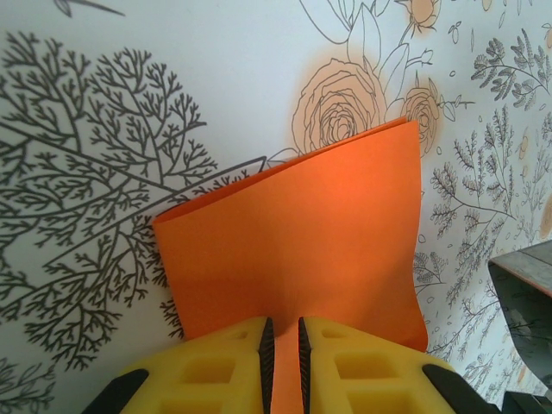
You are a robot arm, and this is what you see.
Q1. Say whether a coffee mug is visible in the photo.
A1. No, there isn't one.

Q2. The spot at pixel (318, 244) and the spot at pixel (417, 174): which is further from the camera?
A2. The spot at pixel (417, 174).

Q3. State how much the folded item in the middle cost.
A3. I can't tell its cost from a photo.

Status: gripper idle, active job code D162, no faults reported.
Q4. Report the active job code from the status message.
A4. D162

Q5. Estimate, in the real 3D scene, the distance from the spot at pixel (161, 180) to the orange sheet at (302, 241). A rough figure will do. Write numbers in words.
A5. Four centimetres.

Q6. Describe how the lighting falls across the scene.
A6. The light is soft and uneven, leaving the lower part of the scene in dimmer shade.

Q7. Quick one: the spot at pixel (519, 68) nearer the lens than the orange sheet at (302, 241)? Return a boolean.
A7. False

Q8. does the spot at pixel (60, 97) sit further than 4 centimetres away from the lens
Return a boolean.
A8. True

